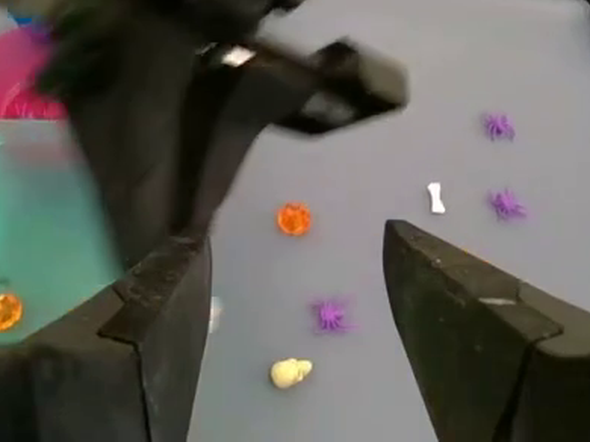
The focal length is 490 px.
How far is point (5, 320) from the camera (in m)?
0.288
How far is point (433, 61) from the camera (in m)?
0.472
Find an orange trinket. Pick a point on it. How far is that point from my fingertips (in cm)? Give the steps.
Where the fingertips would meet: at (295, 251), depth ≈ 10.9 cm
Orange trinket: at (0, 309), depth ≈ 29.0 cm
Ahead = object depth − fingertip depth = 29.0 − 10.9 = 18.1 cm
Right of the fingertips ≈ -15.7 cm
Down from the fingertips ≈ 6.5 cm
Straight-line distance = √(ahead² + right² + down²) = √(18.1² + (-15.7)² + 6.5²) = 24.8 cm
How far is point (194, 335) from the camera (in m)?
0.086
